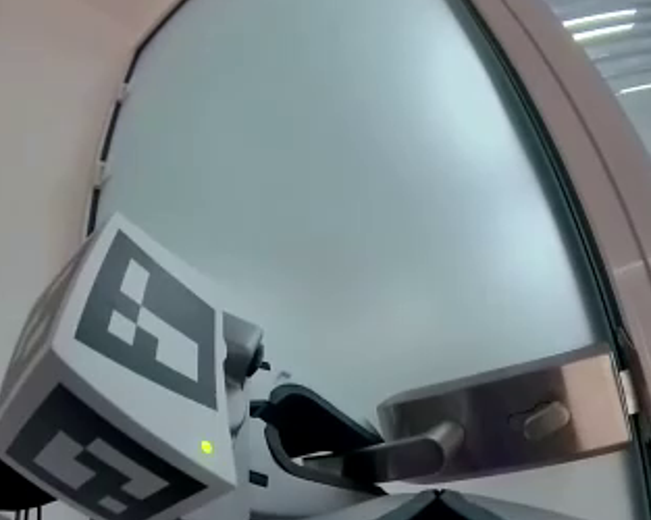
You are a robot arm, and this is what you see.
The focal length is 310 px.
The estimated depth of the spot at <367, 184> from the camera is 11.4 in.
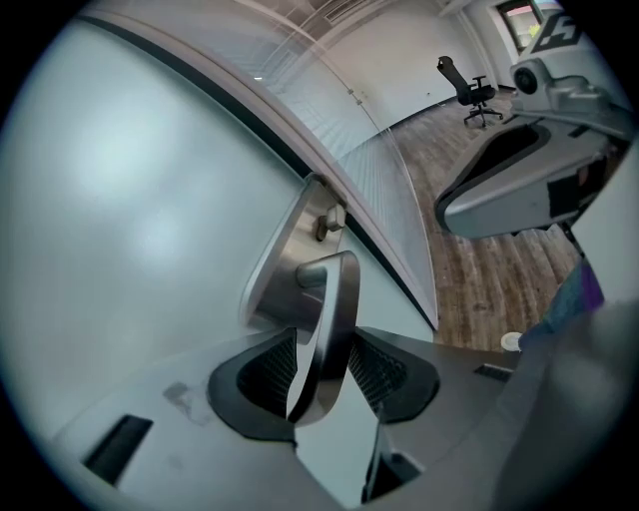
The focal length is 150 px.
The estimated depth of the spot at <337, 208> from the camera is 5.8 in.
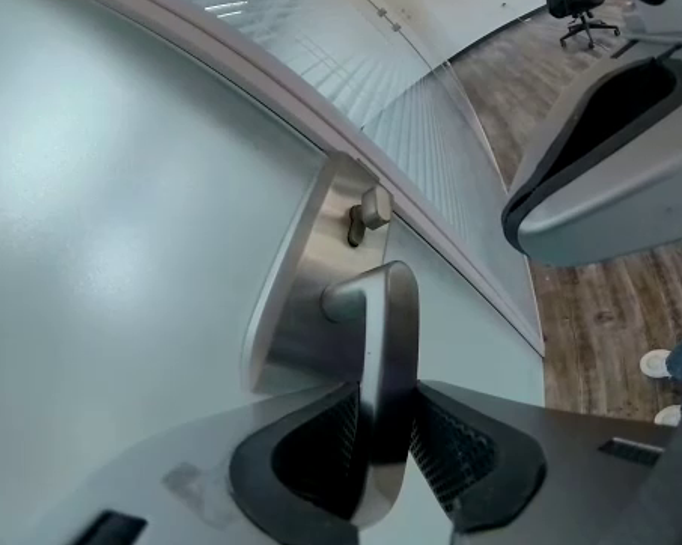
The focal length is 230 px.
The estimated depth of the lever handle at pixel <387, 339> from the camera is 3.8 in.
